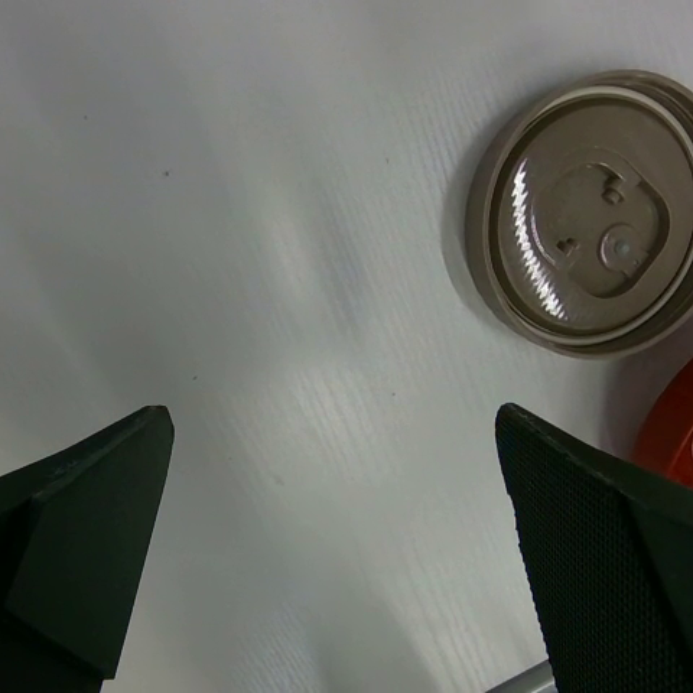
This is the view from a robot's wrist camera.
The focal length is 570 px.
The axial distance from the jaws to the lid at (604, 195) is 0.121 m.
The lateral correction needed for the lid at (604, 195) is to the right.
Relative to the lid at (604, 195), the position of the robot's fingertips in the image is lower.
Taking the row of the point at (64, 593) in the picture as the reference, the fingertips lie above it.
